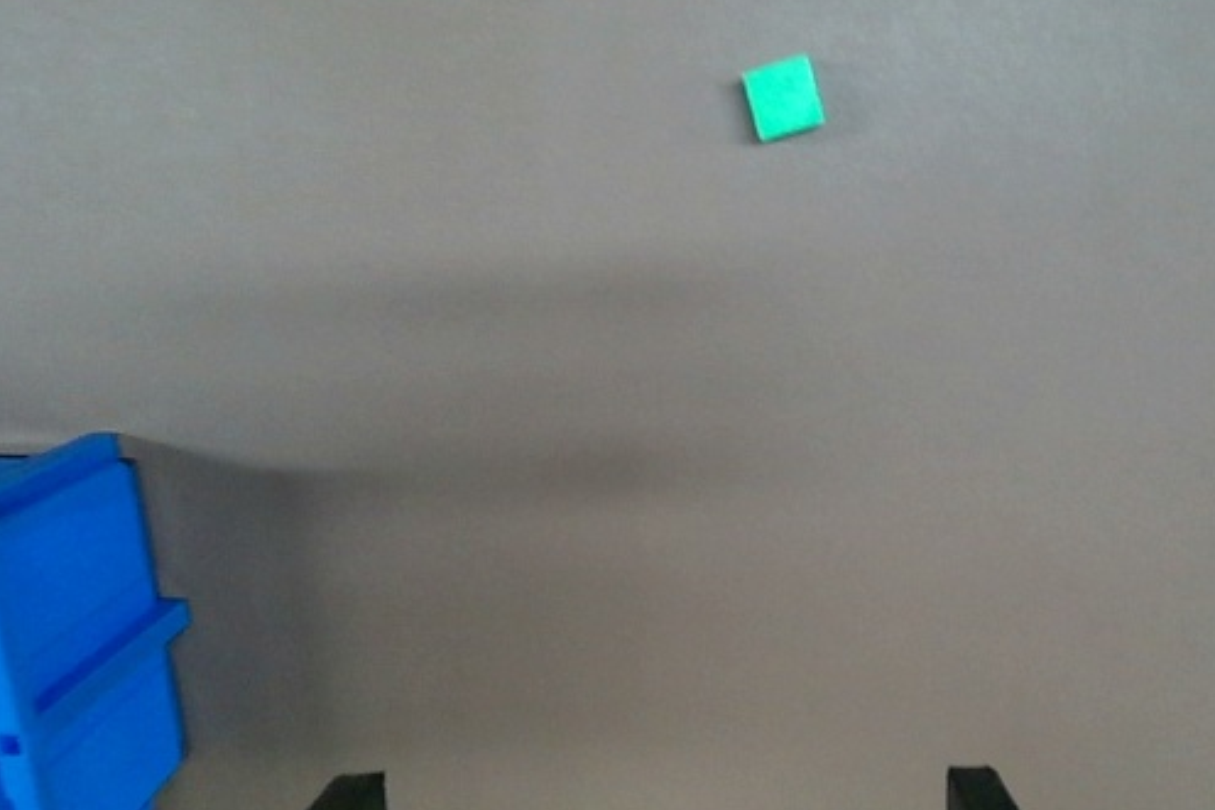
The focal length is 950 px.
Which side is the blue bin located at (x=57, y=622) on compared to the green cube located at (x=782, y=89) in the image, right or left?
left
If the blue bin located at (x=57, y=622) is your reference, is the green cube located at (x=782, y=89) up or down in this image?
up
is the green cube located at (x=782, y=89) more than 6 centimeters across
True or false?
False
